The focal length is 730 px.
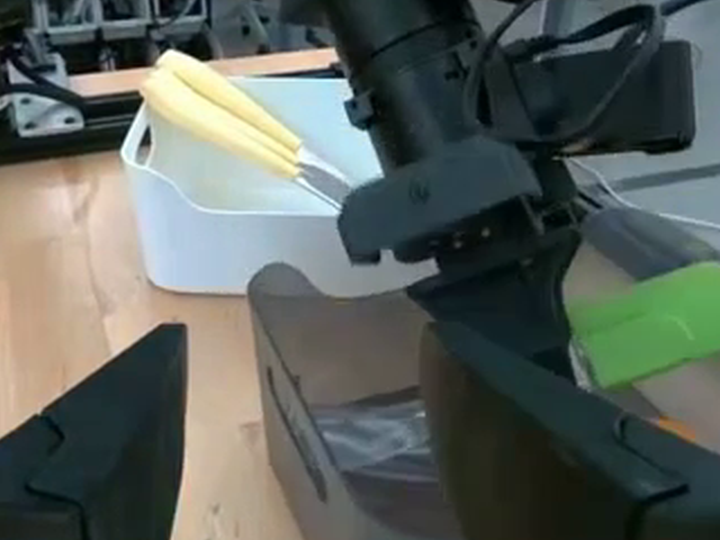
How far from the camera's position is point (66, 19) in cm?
195.3

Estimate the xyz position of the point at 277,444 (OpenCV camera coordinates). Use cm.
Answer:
(-3.3, 6.7, 28.6)

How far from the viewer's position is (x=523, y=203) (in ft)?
0.786

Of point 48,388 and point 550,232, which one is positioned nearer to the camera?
point 550,232

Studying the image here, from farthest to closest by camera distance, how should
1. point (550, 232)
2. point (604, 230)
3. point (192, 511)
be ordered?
point (604, 230) > point (192, 511) > point (550, 232)

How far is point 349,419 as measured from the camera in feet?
0.795

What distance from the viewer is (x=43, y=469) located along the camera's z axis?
0.060m

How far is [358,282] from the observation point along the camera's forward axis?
1.312ft

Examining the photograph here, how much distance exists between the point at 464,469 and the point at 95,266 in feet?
1.191

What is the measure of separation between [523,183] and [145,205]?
0.224 m

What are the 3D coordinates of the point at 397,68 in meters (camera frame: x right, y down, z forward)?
(0.013, -0.074, 0.270)

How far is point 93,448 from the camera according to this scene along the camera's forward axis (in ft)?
0.212

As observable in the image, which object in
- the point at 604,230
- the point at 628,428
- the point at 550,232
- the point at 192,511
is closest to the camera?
the point at 628,428

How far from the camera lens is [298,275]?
30.4cm

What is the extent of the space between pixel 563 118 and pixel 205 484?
0.646 ft

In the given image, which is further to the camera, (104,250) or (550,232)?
(104,250)

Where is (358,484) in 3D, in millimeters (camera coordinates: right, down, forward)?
(-1, 63, 222)

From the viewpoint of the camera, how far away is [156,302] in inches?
15.46

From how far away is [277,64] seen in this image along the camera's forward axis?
0.743 m

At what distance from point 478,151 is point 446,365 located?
0.123m

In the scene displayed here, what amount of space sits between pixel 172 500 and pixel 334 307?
0.195 metres

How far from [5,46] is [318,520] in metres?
0.418
